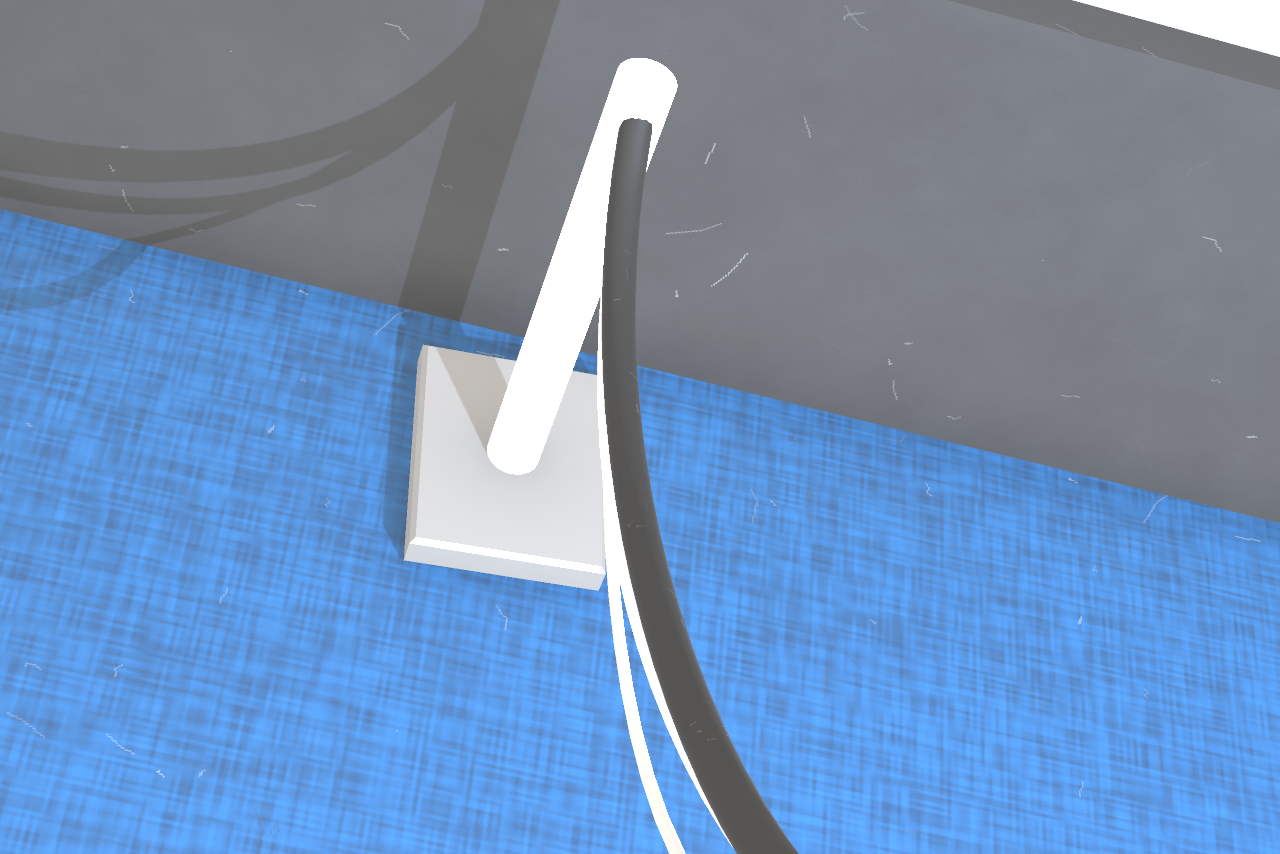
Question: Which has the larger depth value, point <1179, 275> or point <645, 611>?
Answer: Point <1179, 275>

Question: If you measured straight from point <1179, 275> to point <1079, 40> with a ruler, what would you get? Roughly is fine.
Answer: 5 inches

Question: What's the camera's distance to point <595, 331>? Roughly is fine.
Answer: 42 inches

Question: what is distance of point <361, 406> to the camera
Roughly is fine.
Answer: 40 inches

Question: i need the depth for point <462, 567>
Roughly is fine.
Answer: 38 inches

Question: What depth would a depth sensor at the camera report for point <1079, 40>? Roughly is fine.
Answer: 36 inches

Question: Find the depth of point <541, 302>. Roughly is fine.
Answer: 36 inches

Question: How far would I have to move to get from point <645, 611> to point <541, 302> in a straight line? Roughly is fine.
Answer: 10 inches

